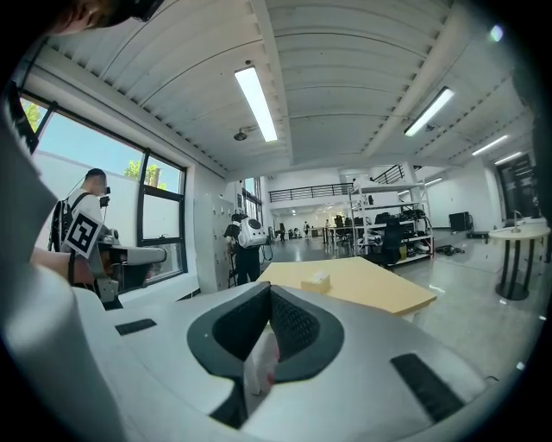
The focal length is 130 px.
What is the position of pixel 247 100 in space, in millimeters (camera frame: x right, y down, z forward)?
(-277, -1271, 1080)

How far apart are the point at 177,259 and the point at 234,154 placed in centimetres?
249.4

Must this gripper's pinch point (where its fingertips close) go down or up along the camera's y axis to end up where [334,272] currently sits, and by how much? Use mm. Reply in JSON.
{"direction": "down", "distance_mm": 377}

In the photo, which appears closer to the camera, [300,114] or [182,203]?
[300,114]

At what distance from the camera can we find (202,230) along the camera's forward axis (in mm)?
2165

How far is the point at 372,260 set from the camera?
1.836m

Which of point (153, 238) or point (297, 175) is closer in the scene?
point (153, 238)

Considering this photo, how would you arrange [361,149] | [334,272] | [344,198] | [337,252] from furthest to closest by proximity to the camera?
[344,198] → [337,252] → [361,149] → [334,272]

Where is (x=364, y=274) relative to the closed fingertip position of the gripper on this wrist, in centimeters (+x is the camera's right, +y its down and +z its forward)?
(68.6, 35.4, 71.4)

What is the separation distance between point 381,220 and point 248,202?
220.60 inches

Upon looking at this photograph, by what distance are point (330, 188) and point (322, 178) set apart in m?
0.545

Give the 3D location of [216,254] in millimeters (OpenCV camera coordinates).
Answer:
(-1020, 612, 2175)

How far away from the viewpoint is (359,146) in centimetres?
244.8

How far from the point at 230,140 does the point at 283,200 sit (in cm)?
333.6

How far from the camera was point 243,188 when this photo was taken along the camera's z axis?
461.6cm

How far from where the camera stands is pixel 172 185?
2.129 m

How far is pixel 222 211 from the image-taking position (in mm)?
2499

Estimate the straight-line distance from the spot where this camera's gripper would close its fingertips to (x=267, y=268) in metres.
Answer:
1.234

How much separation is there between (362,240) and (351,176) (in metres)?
3.300

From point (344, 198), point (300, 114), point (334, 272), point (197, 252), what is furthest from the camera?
point (344, 198)

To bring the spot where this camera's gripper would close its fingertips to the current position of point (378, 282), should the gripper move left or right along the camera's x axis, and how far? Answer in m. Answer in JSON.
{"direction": "right", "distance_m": 0.663}

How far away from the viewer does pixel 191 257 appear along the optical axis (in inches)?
85.51

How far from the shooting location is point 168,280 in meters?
1.763

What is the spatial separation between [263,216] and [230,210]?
2.292 metres

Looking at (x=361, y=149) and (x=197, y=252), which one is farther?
(x=361, y=149)

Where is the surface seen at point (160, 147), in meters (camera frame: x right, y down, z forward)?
(-1.823, -1.174, 1.532)

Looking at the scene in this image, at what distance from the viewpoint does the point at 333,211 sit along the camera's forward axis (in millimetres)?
5046
